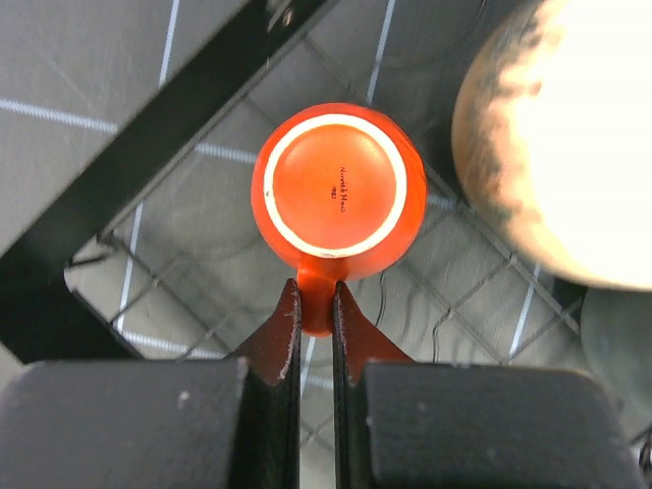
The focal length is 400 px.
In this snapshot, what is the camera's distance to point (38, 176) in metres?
0.209

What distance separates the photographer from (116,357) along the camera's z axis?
0.180m

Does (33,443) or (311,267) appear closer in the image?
(33,443)

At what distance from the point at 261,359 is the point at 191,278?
5.55 inches

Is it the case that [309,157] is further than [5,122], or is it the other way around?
[5,122]

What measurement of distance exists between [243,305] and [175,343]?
44 mm

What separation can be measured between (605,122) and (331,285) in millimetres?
84

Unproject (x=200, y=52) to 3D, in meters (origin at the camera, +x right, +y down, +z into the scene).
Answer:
(-0.041, -0.062, 0.128)

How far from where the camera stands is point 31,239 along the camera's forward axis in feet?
0.463

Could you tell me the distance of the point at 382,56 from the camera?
0.194 m

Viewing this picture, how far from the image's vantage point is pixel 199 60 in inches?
5.16

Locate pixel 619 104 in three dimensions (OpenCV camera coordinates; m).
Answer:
(0.071, -0.034, 0.095)

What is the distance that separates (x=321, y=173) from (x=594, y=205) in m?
0.072

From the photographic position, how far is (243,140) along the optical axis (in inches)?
7.93

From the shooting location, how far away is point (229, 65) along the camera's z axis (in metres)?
0.150

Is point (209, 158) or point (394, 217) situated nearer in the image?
point (394, 217)

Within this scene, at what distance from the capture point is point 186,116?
0.158 meters
